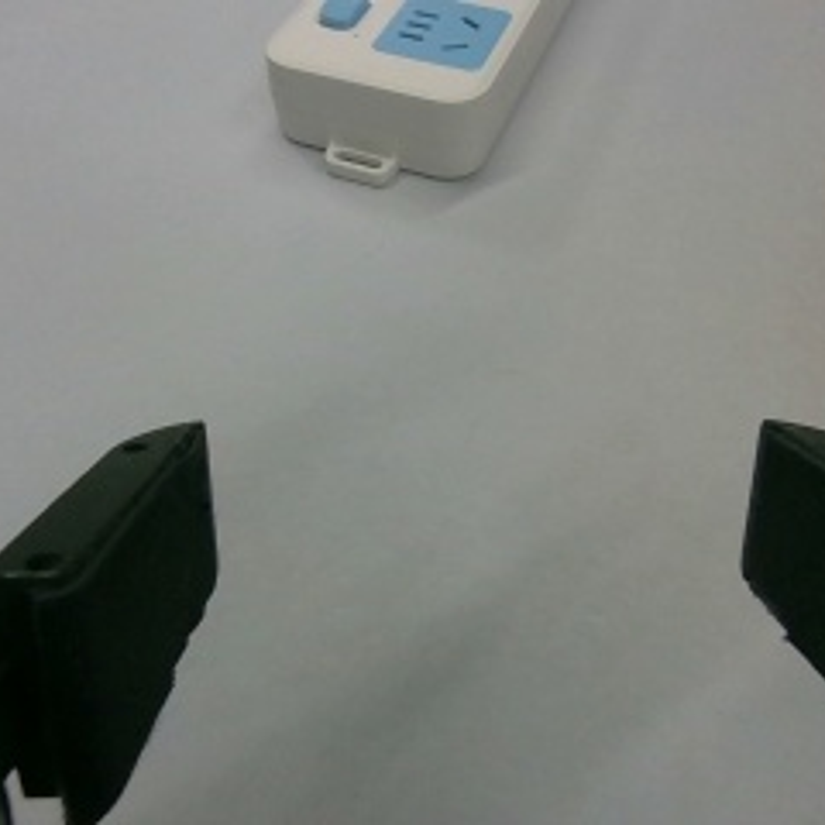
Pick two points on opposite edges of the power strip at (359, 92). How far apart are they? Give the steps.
Real size ≈ 7.7 cm
Edges: (273, 92), (520, 92)
Size in the image = 520 − 273 = 247 px
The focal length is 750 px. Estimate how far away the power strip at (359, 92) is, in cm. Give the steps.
Distance from the camera = focal length × real size / size in the image = 750 × 7.7 / 247 = 23.4 cm
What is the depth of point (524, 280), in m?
0.212
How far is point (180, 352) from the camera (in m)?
0.197
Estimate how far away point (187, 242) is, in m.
0.219
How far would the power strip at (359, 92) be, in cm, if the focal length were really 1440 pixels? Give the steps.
Distance from the camera = focal length × real size / size in the image = 1440 × 7.7 / 247 = 44.9 cm
